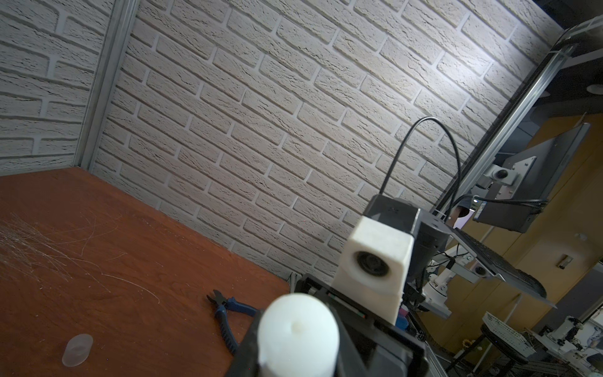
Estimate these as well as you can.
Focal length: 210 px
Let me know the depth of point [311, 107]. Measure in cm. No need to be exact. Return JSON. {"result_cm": 60}
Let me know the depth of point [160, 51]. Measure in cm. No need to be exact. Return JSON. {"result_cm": 58}
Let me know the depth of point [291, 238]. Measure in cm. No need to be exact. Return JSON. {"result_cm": 70}
